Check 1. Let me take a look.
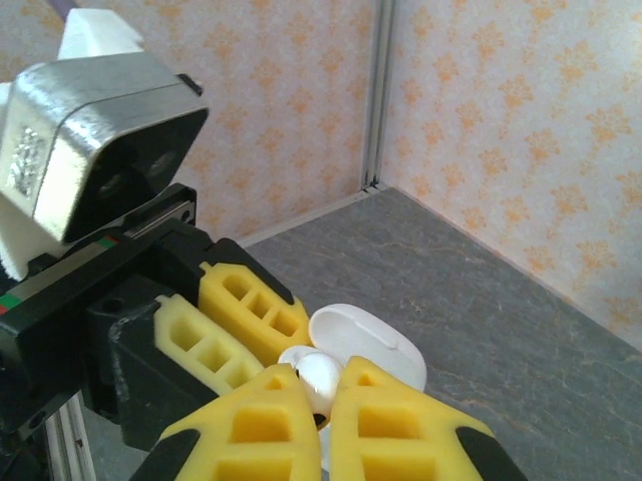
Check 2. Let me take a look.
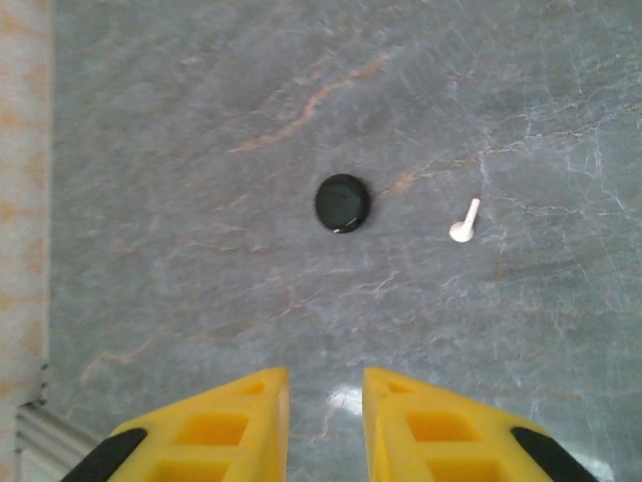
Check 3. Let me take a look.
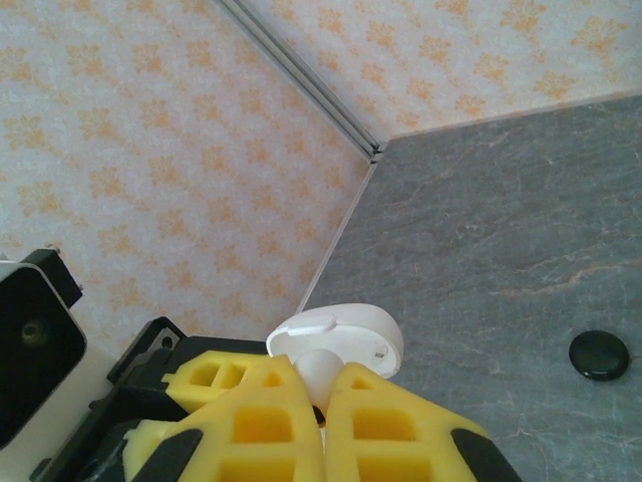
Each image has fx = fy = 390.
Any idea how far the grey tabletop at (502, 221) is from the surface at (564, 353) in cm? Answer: 20.7
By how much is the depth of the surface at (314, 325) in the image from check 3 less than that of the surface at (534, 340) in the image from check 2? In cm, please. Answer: 16.5
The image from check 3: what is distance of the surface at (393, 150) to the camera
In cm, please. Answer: 85.4
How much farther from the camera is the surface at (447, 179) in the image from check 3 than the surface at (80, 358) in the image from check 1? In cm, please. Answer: 55.5
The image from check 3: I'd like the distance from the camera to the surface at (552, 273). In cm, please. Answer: 47.1
